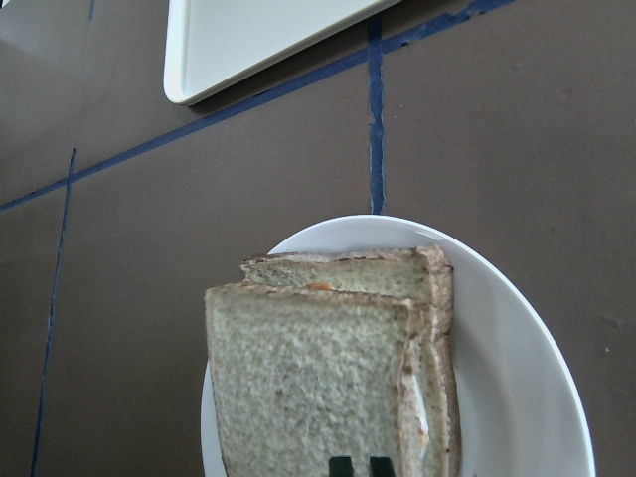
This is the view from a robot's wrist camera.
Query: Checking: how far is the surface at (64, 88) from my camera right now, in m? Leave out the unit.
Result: 0.589
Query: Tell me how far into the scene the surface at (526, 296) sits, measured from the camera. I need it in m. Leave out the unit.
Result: 0.205
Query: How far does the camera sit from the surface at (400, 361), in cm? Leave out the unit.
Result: 16.3
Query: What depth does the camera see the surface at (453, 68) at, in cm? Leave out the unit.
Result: 24.9
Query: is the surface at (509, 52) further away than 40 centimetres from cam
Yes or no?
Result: no
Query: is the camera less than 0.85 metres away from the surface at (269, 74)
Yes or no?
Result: yes
